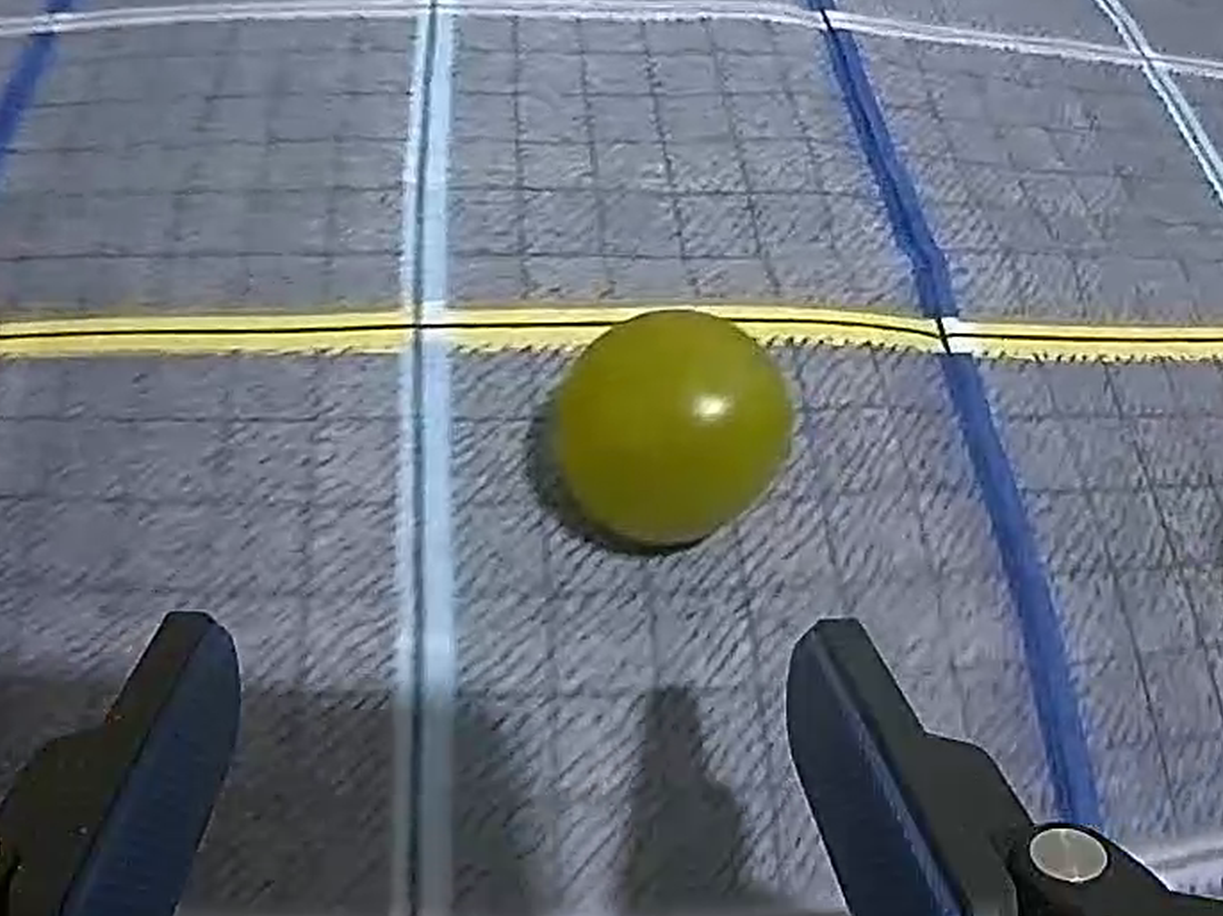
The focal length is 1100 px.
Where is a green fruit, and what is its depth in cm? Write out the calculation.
Position in the image: (676, 407)
Edges: (567, 493), (768, 359)
Span in pixels = sqrt((768 - 567)^2 + (493 - 359)^2) = 242 px
Actual span: about 3.7 cm
Depth = focal length * actual span / span in pixels = 1100 * 3.7 / 242 = 16.8 cm
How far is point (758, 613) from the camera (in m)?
0.17
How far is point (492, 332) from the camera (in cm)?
20.5
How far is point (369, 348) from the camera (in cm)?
20.2
